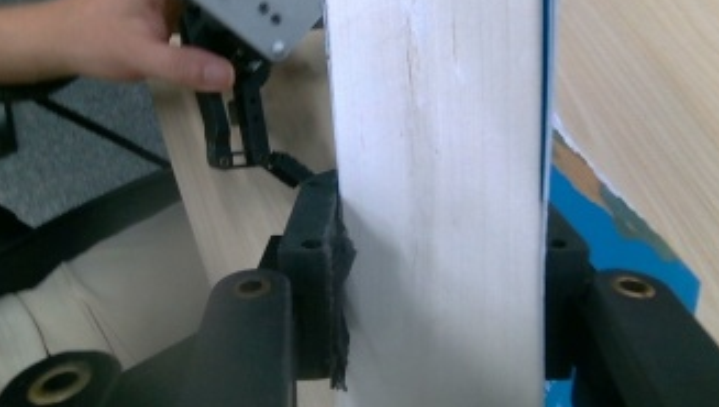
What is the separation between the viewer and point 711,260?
0.266 metres

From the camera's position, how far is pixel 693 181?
280 millimetres

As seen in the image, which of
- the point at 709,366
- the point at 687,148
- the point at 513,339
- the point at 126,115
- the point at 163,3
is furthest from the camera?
the point at 126,115

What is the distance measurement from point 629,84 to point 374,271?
29.9 cm

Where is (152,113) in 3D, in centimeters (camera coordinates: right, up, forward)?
(-53.4, 23.5, 124.0)

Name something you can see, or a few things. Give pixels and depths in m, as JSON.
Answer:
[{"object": "box", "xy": [436, 170], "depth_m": 0.074}]

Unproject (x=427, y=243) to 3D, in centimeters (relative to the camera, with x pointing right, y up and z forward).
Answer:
(1.1, -0.6, 7.6)

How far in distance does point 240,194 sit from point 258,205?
0.016 m

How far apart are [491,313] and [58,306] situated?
1.340 feet

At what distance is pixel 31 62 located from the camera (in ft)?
0.874

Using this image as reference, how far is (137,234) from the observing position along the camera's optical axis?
428 millimetres

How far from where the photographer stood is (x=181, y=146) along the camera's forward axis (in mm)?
348

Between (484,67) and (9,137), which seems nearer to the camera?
(484,67)

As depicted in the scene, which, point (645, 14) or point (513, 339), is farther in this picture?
point (645, 14)

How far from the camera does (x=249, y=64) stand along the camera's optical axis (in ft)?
0.865

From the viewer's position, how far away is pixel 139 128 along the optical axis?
123.2cm

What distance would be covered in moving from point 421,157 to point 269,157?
0.221 metres

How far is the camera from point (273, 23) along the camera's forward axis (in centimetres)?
21.4
